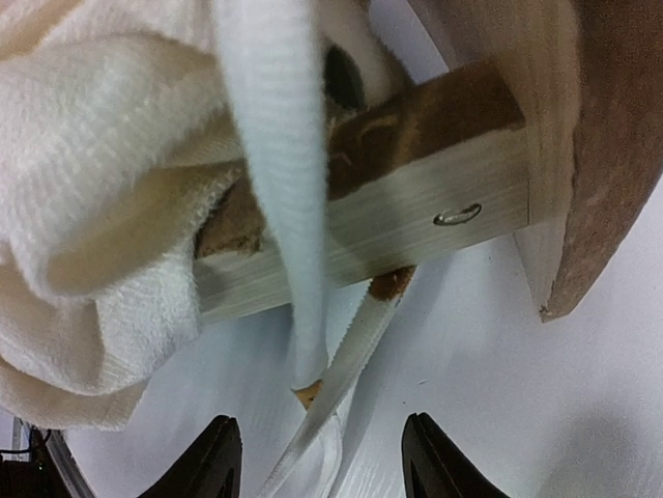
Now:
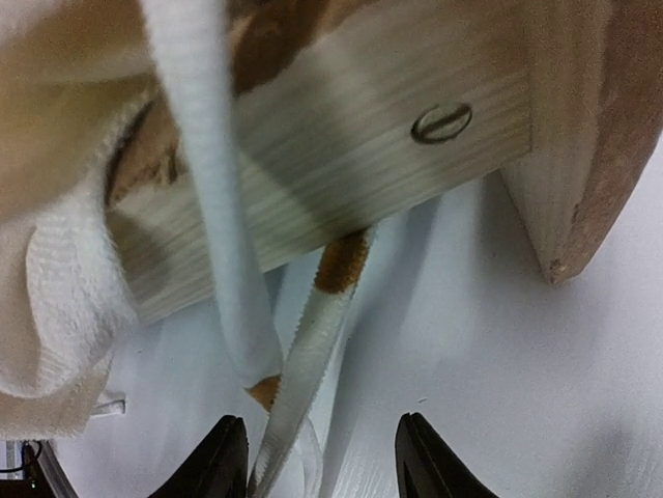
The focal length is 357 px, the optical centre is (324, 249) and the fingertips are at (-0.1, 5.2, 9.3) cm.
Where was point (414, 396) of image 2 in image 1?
[426, 390]
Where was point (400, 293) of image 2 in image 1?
[420, 308]
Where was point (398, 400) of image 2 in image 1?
[411, 393]
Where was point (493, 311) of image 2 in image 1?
[497, 327]
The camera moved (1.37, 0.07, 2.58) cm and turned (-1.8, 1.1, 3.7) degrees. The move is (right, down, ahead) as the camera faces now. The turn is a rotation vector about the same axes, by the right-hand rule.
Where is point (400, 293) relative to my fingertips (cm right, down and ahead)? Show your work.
Match in image 1: (420, 308)
Lens distortion: too large to triangulate
Depth by eye ≈ 14.8 cm
Right of the camera = (x − centre x) × depth / focal length = (400 − 324) × 14.8 / 357 = 3.2 cm
Down from the camera = (y − centre y) × depth / focal length = (293 − 249) × 14.8 / 357 = 1.8 cm
Offset = (right, down, depth) − fingertips = (3.2, 1.8, 14.8) − (-0.1, 5.2, 9.3) = (3.3, -3.4, 5.5) cm
Would closing now pinch that exact spot? no
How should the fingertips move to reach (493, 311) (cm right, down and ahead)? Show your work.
Match in image 1: (497, 327)
Lens distortion: too large to triangulate
Depth by eye ≈ 12.5 cm
Right of the camera ≈ 6.5 cm
Down from the camera ≈ 2.4 cm
Offset = (right, down, depth) − fingertips = (6.5, 2.4, 12.5) − (-0.1, 5.2, 9.3) = (6.6, -2.8, 3.2) cm
Would closing now pinch that exact spot? no
